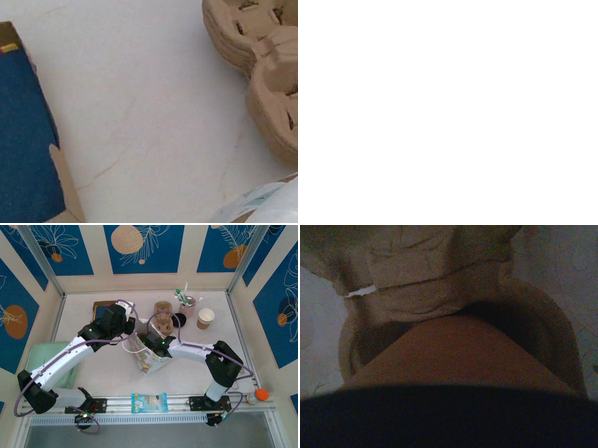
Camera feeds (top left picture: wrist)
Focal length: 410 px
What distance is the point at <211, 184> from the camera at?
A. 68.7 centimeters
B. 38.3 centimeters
B
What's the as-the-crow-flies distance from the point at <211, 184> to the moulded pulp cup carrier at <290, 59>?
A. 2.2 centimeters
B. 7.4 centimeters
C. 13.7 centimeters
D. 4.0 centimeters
C
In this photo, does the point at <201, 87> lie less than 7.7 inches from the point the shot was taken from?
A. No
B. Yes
A
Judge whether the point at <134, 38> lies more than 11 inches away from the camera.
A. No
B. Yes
B
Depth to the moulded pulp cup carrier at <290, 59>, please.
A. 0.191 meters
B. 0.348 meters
B
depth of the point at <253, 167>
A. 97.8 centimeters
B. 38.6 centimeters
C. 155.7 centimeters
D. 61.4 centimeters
B
